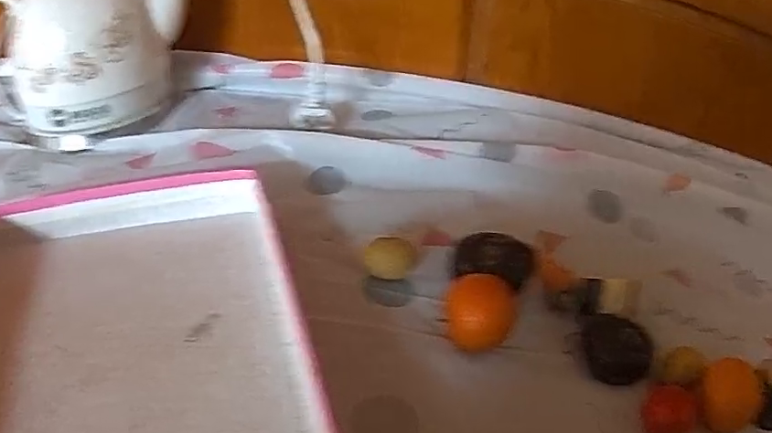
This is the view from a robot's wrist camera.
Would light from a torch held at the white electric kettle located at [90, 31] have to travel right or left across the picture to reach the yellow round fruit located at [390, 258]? right
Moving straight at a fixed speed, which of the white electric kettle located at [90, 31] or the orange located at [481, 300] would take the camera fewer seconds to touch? the orange
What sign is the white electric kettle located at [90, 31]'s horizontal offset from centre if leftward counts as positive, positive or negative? positive
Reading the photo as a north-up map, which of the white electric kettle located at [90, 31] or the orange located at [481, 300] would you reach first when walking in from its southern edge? the orange
